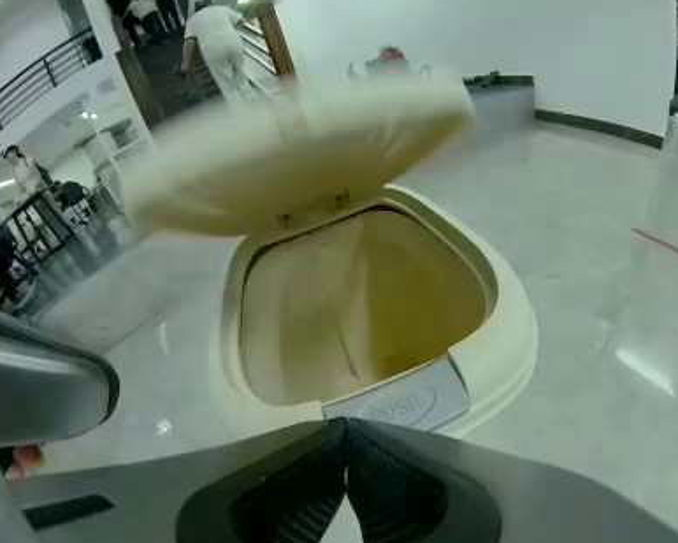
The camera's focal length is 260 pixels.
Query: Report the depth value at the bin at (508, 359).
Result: The bin at (508, 359) is at a depth of 11 centimeters.
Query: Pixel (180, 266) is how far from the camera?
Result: Pixel (180, 266) appears at a camera distance of 96 centimeters.
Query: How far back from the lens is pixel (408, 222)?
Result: From the viewpoint of this photo, pixel (408, 222) is 28 centimeters away.
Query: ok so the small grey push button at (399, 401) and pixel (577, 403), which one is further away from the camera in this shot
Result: Out of the small grey push button at (399, 401) and pixel (577, 403), the one further from the camera is pixel (577, 403).
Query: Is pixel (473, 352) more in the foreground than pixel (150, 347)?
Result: Yep.
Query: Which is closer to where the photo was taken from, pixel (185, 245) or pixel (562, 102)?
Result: From the camera's viewpoint, the closer of pixel (185, 245) and pixel (562, 102) is pixel (185, 245).
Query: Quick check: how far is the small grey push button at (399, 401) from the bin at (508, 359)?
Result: The distance of the small grey push button at (399, 401) from the bin at (508, 359) is about 6 centimeters.
